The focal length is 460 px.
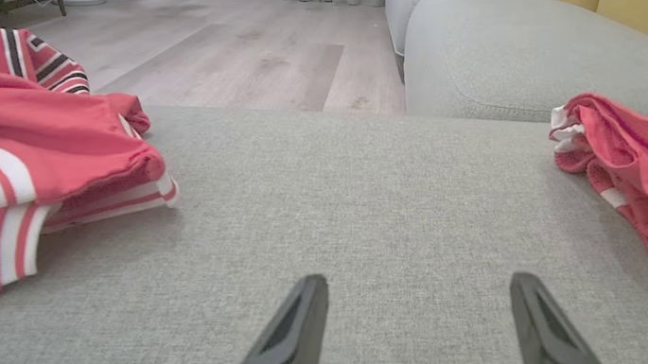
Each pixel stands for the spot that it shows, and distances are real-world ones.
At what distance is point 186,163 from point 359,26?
2.675 meters

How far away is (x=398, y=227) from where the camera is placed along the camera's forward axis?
0.794 ft

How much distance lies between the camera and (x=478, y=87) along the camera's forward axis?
0.643 m

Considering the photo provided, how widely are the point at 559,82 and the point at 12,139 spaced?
23.77 inches

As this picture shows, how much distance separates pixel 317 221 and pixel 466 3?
109.6 cm

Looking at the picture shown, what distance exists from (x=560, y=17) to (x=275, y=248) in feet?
3.473

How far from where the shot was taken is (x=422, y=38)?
1.123 meters

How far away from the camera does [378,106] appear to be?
5.268ft

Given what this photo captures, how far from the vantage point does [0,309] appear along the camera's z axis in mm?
209

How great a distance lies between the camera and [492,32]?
2.817 ft

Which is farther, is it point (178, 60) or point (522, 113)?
point (178, 60)

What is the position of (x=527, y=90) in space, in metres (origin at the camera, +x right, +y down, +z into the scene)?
(0.272, -0.126, 0.607)

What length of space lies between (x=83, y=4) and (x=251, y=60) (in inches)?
62.27

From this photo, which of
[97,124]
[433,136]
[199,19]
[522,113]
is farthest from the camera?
[199,19]

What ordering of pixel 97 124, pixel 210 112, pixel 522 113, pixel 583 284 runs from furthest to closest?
pixel 522 113
pixel 210 112
pixel 97 124
pixel 583 284

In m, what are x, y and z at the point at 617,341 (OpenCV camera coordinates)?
(0.119, 0.064, 0.165)

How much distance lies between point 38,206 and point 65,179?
0.054 feet

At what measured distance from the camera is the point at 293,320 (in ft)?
0.298

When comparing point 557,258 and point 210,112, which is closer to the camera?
point 557,258

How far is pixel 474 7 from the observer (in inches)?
43.82

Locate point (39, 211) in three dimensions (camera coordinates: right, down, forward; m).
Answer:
(-0.118, 0.014, 0.219)

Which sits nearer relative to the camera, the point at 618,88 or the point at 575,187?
the point at 575,187

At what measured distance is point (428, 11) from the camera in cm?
128.8
